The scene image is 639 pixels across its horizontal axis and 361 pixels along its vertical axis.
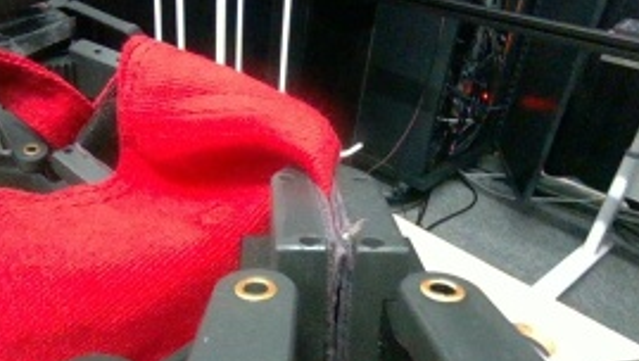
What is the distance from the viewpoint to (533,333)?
56.4 centimetres

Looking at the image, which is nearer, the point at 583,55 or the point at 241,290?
the point at 241,290

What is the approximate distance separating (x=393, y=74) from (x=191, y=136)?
1.743 m

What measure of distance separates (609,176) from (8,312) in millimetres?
2403

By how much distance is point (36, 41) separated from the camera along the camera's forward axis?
7.49 inches

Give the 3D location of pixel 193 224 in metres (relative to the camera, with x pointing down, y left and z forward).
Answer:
(0.010, 0.030, 0.119)

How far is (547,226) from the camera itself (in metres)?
1.980

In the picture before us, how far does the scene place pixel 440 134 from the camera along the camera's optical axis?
6.465 ft

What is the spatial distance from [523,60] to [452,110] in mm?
361

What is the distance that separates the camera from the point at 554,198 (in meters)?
2.130

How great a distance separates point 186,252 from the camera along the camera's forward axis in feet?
0.365

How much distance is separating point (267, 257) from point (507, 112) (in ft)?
7.354

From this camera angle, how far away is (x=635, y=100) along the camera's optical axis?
2029 mm

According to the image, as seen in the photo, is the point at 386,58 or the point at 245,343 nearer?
the point at 245,343

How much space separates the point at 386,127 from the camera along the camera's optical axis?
190.7 centimetres

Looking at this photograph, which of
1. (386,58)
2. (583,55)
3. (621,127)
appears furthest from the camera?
(621,127)

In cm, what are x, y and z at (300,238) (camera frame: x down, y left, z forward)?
(0.9, 0.3, 8.1)

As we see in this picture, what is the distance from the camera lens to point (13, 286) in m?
0.114

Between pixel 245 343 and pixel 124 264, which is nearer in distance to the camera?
pixel 245 343

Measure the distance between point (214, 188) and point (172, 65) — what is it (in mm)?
34

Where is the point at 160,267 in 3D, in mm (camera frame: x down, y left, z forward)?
(19, 36, 112)

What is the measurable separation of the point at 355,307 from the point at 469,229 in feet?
6.253

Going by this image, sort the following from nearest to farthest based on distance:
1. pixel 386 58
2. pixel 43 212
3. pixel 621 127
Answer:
pixel 43 212
pixel 386 58
pixel 621 127
